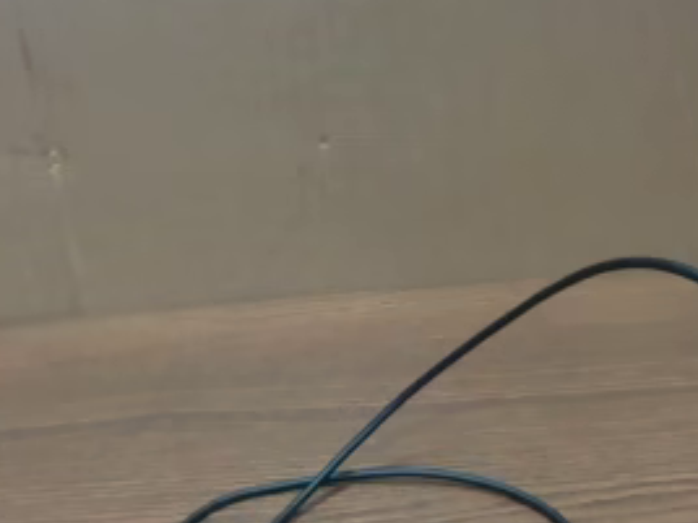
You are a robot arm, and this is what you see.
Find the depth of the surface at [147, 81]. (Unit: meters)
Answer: Its depth is about 0.583 m.
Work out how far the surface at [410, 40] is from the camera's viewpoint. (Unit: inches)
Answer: 22.8 in, roughly.
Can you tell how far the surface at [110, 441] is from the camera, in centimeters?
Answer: About 46.8 cm.
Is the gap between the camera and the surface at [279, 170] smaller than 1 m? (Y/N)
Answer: Y
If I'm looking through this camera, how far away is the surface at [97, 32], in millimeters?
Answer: The depth is 571 mm.
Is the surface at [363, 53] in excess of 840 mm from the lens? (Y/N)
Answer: N
